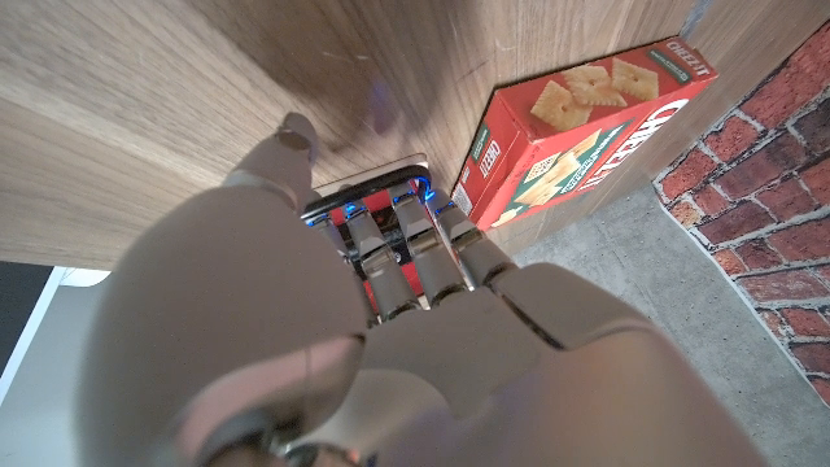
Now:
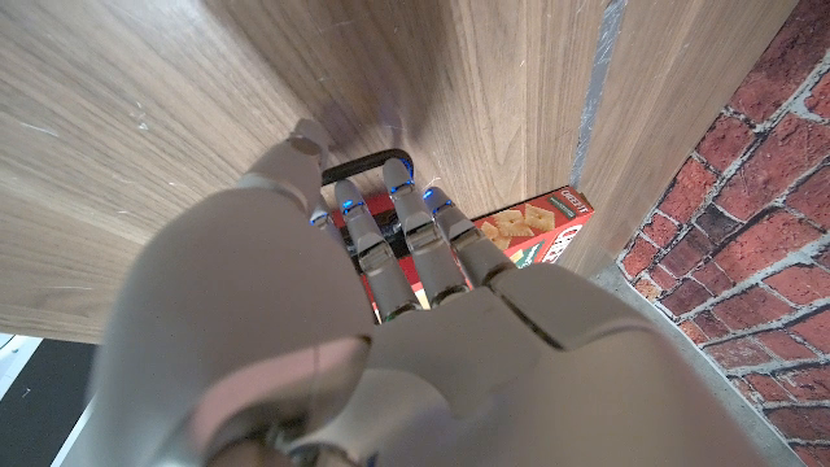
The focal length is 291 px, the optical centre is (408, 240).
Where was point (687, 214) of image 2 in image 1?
[784, 115]
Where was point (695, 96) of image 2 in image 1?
out of view
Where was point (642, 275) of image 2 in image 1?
[683, 198]
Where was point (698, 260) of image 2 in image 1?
[773, 177]
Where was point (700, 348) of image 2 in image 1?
[733, 279]
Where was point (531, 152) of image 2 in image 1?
out of view
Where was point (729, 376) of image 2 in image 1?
[759, 309]
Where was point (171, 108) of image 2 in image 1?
out of view
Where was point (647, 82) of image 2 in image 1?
out of view
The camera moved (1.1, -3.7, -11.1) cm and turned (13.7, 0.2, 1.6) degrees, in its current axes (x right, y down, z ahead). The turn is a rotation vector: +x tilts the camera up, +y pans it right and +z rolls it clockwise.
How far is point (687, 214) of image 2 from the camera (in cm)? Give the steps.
In image 1: (784, 115)
Lens distortion: small, but non-square pixels can throw off triangulation
Estimated depth ~ 62.6 cm
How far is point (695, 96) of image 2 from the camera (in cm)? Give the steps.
In image 1: out of view, so can't triangulate
Estimated depth ~ 38.4 cm
